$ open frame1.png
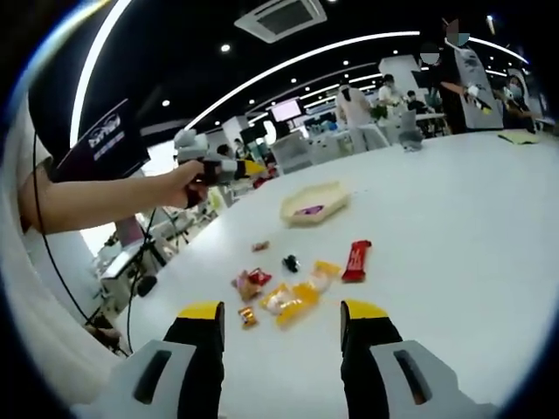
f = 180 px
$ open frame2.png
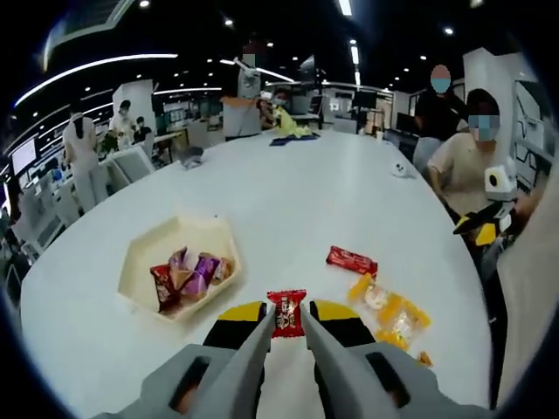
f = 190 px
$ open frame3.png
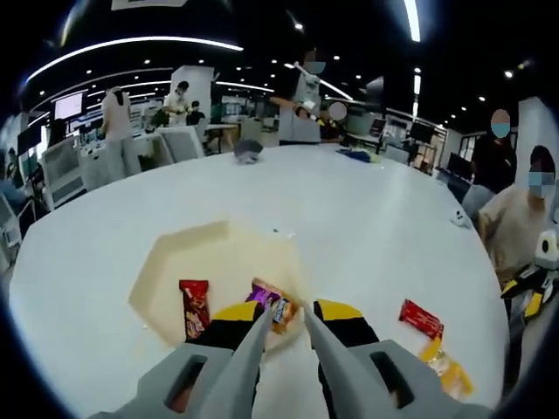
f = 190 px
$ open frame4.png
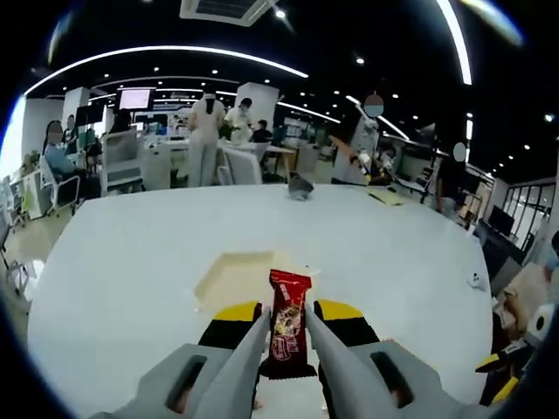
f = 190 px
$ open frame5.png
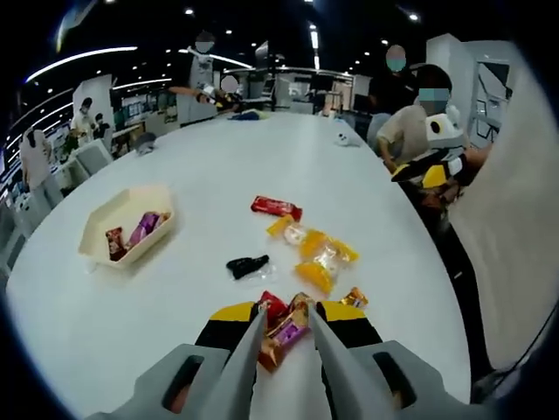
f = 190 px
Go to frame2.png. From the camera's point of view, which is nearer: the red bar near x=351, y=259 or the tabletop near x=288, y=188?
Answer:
The red bar.
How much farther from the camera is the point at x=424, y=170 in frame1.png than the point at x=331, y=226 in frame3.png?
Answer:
0.077m.
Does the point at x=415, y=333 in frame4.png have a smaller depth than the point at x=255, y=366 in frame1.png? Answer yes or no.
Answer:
No.
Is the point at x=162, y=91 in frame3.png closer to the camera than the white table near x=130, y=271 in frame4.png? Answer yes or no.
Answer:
No.
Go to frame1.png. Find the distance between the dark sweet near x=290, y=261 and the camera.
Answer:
0.335m.
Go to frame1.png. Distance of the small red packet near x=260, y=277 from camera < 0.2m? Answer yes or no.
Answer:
No.
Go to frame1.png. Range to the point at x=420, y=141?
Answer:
0.622m.
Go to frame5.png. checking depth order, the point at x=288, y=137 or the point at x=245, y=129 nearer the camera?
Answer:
The point at x=288, y=137.
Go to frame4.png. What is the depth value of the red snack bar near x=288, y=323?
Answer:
0.102m.
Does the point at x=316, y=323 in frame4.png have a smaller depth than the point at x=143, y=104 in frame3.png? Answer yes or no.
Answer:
Yes.
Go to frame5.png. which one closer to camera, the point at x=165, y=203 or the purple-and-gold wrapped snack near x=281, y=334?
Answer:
The purple-and-gold wrapped snack near x=281, y=334.
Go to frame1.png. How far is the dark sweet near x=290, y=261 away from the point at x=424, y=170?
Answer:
0.498m.
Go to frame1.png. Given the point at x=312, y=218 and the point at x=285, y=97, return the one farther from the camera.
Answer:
The point at x=285, y=97.
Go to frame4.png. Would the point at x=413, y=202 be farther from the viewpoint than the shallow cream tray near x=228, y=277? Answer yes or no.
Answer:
Yes.
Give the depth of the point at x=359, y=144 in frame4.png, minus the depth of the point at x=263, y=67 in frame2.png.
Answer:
-2.741m.
